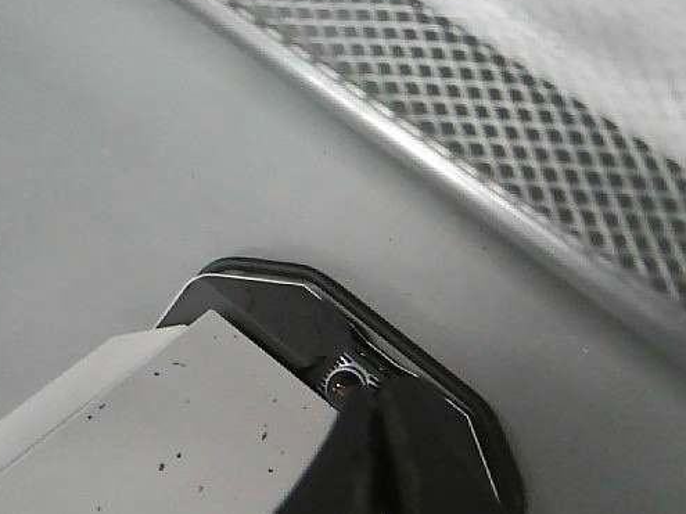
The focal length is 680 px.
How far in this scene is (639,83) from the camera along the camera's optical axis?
0.199m

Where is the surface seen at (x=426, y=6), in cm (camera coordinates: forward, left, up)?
(21.5, -2.6, 7.9)

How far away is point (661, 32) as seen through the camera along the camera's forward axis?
19.7 centimetres

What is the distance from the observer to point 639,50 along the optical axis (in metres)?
0.198

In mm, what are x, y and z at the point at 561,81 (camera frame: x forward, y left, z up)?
(206, -67, 54)

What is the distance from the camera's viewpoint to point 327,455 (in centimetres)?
8.9

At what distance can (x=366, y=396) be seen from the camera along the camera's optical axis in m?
0.107

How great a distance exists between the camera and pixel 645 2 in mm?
197

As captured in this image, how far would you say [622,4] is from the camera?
19.9 centimetres

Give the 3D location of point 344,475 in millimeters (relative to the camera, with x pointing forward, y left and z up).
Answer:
(84, 0, -27)

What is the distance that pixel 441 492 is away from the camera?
0.078 m

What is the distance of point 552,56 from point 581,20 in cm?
1.3

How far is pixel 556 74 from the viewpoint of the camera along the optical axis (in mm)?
206
